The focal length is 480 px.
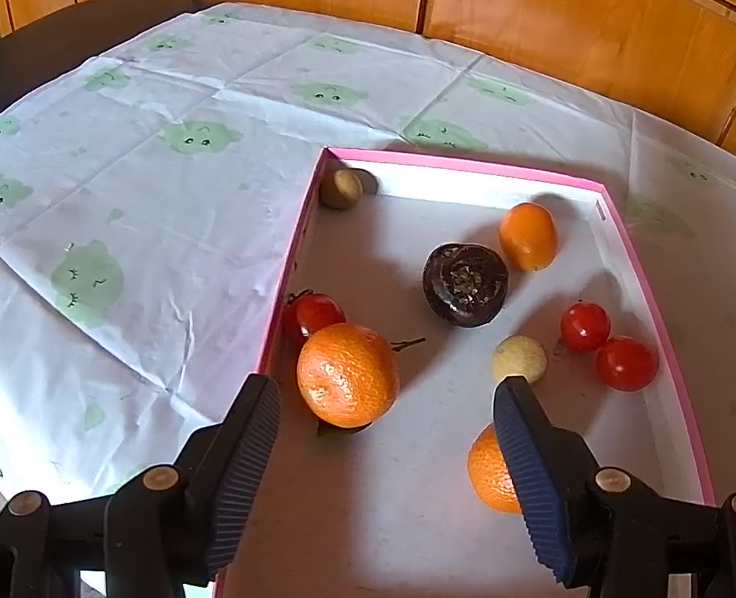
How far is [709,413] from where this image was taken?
0.212m

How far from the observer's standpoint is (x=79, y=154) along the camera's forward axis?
1.043ft

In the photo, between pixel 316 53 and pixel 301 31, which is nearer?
pixel 316 53

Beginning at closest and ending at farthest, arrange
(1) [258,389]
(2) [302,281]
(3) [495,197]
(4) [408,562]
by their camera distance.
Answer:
(1) [258,389]
(4) [408,562]
(2) [302,281]
(3) [495,197]

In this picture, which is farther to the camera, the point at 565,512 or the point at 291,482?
the point at 291,482

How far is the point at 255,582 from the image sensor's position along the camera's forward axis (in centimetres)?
15.3

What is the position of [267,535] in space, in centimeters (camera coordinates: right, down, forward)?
(-3.8, 9.1, 16.6)

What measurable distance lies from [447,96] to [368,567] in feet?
1.228

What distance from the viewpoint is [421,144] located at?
34.3 centimetres

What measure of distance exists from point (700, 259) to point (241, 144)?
35.2 cm

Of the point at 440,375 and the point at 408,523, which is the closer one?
the point at 408,523

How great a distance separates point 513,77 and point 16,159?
481mm

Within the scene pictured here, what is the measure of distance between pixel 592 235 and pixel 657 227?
2.83 inches

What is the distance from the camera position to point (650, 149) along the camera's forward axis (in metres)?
0.388

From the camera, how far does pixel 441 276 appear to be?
0.748ft

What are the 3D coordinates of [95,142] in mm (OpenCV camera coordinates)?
(-221, -121, 329)

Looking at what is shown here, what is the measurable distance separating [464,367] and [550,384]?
0.142 ft

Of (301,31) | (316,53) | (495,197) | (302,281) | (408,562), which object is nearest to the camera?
(408,562)

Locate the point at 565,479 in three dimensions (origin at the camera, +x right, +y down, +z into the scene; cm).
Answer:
(3.5, 3.3, 7.8)

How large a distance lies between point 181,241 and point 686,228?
0.362 metres

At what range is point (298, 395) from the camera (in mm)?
207

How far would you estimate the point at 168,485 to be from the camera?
0.075 meters

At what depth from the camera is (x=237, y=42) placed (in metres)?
0.461
